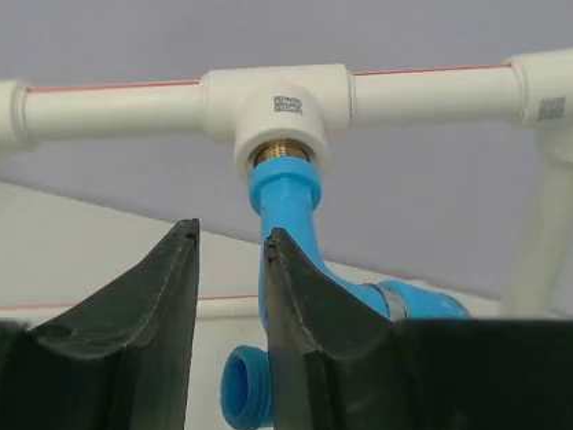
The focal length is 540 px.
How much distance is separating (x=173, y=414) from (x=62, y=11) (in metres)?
0.609

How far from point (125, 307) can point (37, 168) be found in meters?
0.812

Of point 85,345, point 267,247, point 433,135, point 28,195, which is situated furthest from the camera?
point 28,195

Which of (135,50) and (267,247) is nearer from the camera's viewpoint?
(267,247)

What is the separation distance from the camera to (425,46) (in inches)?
19.09

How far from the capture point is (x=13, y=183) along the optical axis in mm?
838

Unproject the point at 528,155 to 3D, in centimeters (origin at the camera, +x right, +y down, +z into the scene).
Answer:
(22.5, -5.6, 52.0)

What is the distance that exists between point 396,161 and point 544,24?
0.624ft

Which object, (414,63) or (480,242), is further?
(480,242)

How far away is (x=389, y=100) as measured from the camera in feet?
0.750

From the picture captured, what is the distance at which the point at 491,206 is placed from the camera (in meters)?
0.569

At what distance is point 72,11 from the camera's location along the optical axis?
59.2cm

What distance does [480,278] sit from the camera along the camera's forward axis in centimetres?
63.3

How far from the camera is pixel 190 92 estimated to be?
22.2 centimetres

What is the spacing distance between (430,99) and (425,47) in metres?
0.283

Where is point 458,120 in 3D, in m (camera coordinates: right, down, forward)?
(0.074, -0.041, 0.237)

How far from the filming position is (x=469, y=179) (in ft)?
1.830

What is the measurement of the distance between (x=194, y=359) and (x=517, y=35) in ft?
1.446

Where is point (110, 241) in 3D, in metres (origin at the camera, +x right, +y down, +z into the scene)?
(-0.242, 0.036, 0.726)

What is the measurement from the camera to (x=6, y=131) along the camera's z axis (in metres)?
0.208

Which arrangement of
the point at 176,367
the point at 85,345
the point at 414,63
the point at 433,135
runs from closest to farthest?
the point at 85,345 → the point at 176,367 → the point at 414,63 → the point at 433,135

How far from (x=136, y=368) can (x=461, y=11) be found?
46.0 centimetres

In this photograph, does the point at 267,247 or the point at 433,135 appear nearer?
the point at 267,247
